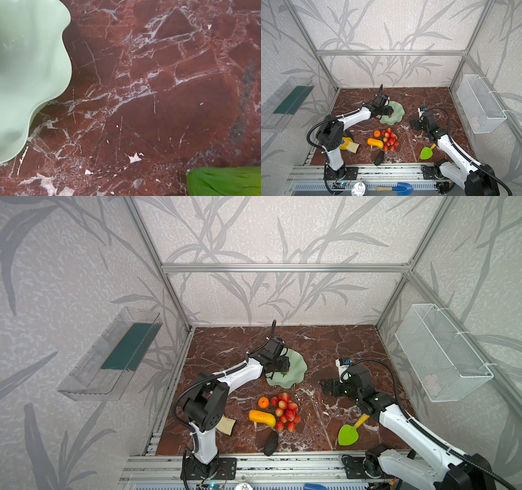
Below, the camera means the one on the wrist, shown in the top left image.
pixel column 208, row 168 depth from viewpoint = 20cm
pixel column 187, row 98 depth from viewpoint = 26cm
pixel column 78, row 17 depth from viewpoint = 33cm
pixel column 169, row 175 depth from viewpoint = 23cm
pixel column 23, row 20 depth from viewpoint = 29cm
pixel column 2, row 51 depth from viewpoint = 31cm
